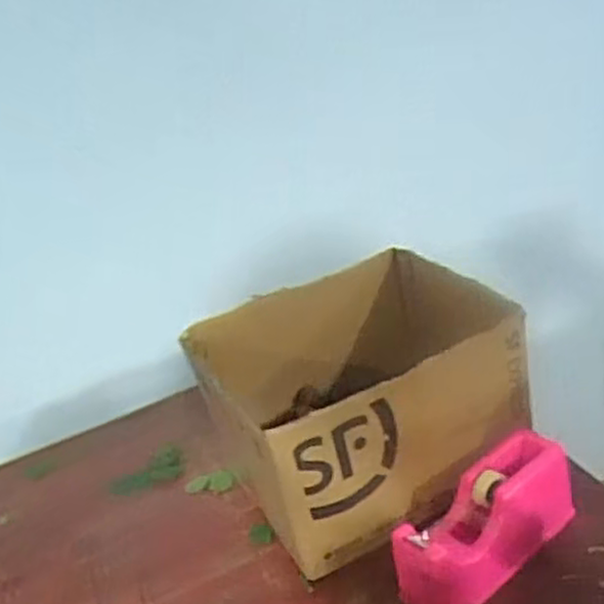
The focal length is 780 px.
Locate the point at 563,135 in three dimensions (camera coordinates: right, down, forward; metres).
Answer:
(0.485, -0.303, 1.461)

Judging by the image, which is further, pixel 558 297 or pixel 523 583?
pixel 558 297

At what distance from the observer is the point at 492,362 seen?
0.78 meters

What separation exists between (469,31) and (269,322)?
504 millimetres

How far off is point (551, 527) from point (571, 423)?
103.3 centimetres

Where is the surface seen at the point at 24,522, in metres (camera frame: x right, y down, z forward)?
(-0.345, 0.277, 0.979)

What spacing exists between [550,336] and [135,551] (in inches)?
40.89

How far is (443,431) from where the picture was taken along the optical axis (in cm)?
78.2

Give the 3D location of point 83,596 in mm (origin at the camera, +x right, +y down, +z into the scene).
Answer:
(-235, 318, 833)

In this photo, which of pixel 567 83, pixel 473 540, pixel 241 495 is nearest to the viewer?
pixel 473 540

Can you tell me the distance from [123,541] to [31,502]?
19.1 cm

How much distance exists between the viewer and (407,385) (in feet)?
2.44

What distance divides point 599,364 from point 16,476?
1195 mm

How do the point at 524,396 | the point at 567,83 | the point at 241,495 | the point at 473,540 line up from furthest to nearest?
the point at 567,83 > the point at 241,495 > the point at 524,396 > the point at 473,540

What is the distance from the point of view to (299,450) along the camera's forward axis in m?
0.71

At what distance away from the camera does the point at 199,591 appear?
0.81m

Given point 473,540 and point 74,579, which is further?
point 74,579

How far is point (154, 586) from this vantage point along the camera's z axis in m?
0.83

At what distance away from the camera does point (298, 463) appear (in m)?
0.71

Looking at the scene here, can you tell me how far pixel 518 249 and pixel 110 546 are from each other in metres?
0.98

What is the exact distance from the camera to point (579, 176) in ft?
5.07

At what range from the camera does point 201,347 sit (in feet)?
2.96

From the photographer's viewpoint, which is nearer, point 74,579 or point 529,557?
point 529,557
